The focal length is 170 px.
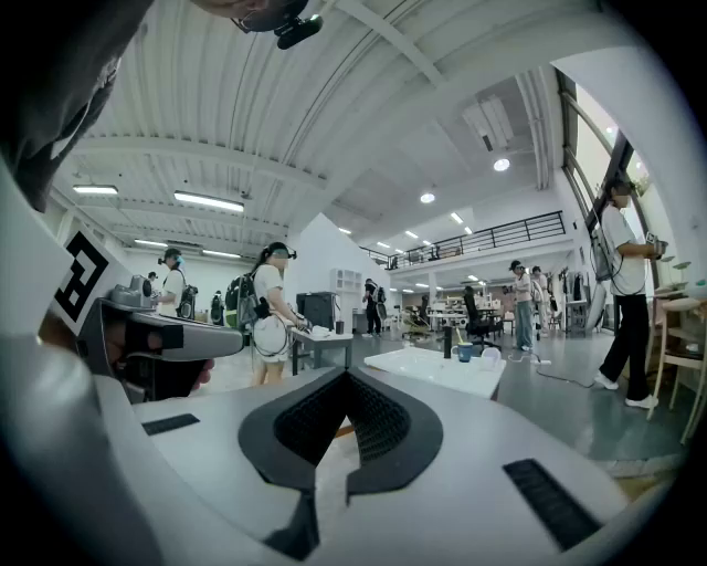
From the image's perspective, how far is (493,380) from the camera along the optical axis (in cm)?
47.8

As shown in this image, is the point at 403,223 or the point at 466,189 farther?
the point at 403,223

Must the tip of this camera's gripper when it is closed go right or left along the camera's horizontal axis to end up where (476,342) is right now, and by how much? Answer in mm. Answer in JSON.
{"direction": "right", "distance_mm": 2239}

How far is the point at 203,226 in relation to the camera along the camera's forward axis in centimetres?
333.0

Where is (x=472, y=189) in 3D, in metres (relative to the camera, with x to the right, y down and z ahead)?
(4.408, -3.465, 4.802)

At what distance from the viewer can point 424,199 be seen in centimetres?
541.9

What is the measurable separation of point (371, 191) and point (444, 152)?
3086mm

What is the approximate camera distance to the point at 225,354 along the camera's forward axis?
0.437 ft

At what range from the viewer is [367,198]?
668.0cm

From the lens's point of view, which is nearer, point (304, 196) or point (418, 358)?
point (418, 358)

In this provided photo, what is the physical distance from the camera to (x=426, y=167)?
467.2cm

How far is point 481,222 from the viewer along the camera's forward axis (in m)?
5.040

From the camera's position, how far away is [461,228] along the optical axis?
19.081ft

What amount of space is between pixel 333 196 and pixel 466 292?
268.2cm

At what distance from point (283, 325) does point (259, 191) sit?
243.4 centimetres

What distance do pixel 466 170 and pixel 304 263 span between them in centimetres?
611.9

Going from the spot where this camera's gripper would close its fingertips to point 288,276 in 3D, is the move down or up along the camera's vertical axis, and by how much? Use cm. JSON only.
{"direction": "up", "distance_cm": 22.4}

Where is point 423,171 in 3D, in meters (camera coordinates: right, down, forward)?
(2.535, -3.933, 4.902)

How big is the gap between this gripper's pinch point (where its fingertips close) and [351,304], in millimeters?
4852

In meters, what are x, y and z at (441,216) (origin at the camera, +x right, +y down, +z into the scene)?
(3.608, -2.746, 5.919)

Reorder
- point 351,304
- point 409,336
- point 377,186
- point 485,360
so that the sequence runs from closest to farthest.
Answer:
point 485,360, point 409,336, point 351,304, point 377,186

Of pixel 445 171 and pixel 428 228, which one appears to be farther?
pixel 428 228

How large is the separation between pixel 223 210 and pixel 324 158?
245.9 centimetres

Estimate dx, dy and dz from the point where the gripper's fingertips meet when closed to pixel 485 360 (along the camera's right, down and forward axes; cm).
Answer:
(60.7, 28.4, 48.2)

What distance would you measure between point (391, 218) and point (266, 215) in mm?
5916

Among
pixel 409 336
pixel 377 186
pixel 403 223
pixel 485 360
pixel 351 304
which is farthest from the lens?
pixel 403 223

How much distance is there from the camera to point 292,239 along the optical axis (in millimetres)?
3496
